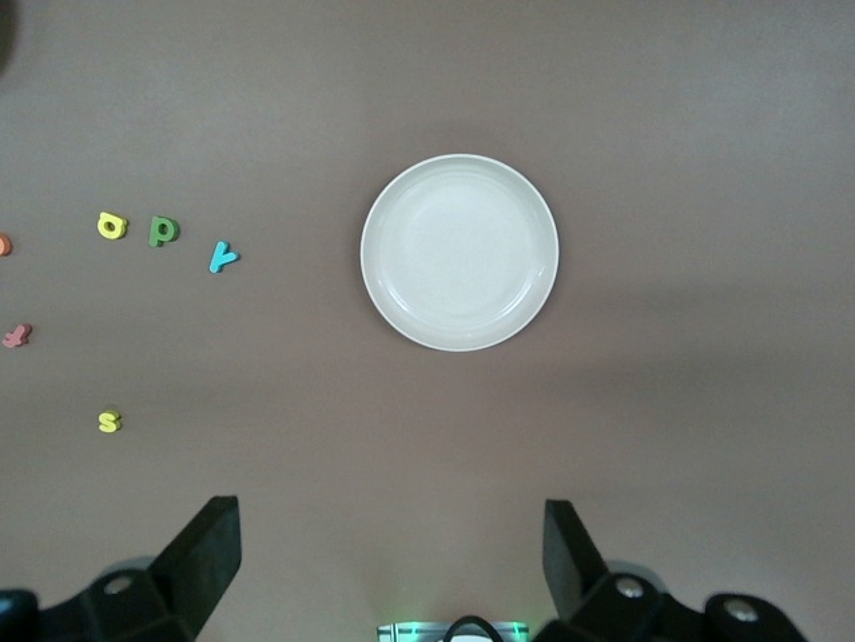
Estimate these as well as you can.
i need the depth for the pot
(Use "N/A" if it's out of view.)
N/A

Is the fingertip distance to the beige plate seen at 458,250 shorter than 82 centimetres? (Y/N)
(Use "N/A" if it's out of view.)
Y

